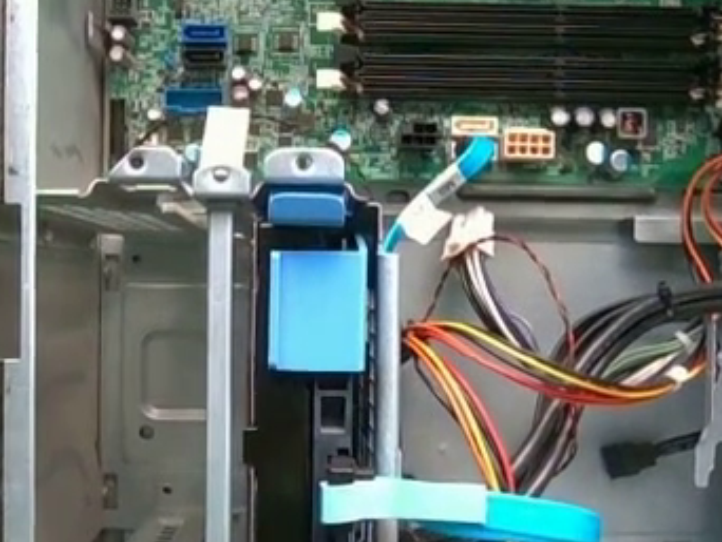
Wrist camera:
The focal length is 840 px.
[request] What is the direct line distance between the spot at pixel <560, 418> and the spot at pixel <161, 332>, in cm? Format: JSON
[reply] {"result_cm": 15.7}
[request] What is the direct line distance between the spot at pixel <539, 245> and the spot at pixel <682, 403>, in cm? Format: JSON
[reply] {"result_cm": 8.6}
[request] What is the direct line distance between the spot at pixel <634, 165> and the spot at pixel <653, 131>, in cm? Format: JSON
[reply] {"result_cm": 1.5}
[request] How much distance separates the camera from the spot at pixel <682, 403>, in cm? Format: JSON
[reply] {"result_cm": 34.1}
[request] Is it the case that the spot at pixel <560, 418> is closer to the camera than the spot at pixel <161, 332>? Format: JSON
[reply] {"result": true}
